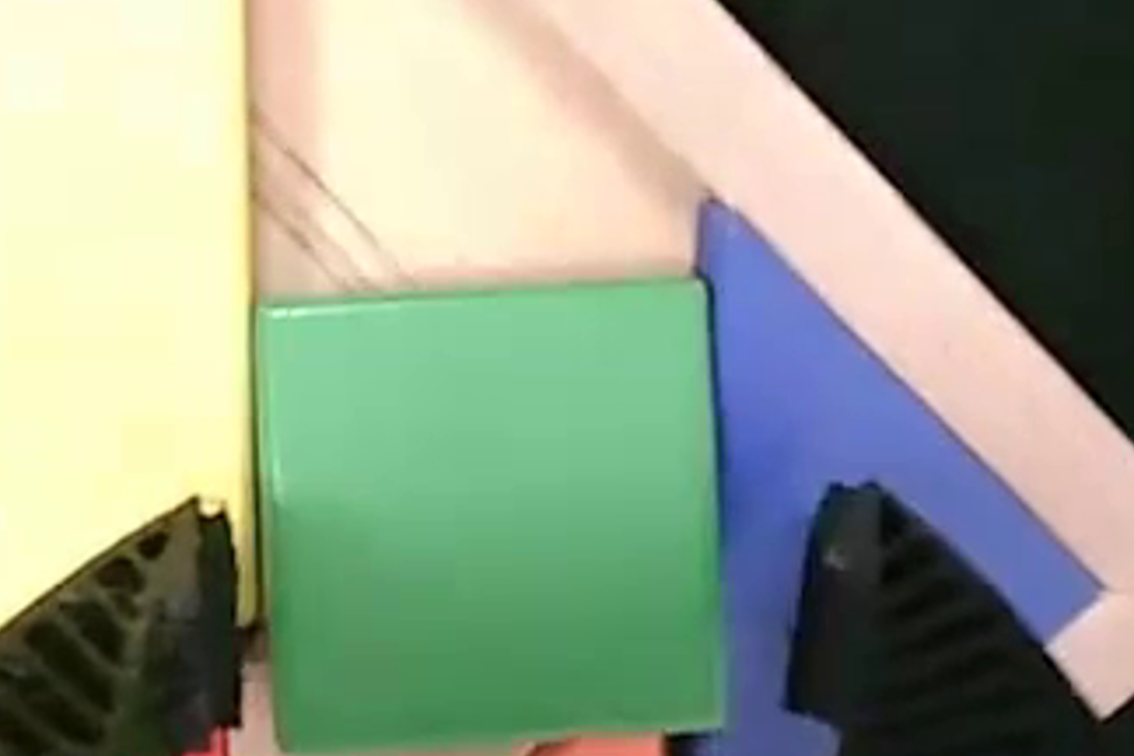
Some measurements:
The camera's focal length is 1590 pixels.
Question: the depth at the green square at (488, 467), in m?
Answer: Roughly 0.125 meters.

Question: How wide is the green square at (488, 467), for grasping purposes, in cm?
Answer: Approximately 3.6 centimeters.

